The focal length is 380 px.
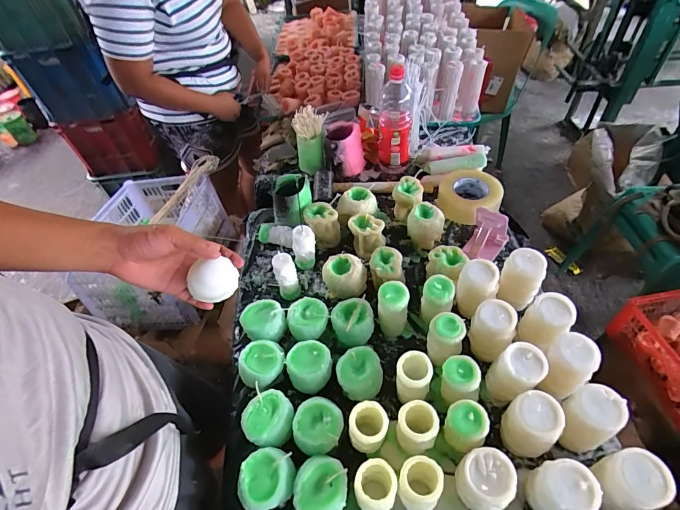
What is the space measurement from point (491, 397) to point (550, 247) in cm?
125.7

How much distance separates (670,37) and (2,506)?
8.679 feet

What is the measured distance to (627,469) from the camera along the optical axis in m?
0.437

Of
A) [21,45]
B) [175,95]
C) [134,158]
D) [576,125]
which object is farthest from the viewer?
[576,125]

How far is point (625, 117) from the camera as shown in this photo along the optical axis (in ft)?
7.088

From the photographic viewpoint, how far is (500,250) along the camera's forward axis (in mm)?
780

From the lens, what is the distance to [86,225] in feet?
1.460

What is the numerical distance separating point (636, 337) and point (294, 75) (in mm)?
1223

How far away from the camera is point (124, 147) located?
5.177 feet

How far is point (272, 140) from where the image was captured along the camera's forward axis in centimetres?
106.9

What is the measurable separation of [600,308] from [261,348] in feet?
4.432

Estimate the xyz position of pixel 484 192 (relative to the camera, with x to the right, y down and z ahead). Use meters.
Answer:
(0.323, -0.139, 0.843)

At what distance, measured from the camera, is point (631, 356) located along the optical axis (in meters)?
1.012

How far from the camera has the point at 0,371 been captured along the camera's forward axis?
285 millimetres

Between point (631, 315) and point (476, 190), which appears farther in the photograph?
point (631, 315)

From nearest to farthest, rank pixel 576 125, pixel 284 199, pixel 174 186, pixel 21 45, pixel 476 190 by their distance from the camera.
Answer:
1. pixel 284 199
2. pixel 476 190
3. pixel 174 186
4. pixel 21 45
5. pixel 576 125

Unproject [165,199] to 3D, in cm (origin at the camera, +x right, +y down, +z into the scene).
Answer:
(-54.0, -17.2, 117.1)

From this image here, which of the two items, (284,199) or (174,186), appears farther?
(174,186)

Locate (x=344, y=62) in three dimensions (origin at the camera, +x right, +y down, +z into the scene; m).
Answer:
(0.014, -0.617, 1.211)

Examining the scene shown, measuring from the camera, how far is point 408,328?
68.2 cm

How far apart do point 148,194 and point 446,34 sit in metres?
1.013

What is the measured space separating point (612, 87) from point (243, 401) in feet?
7.508

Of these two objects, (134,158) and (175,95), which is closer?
(175,95)
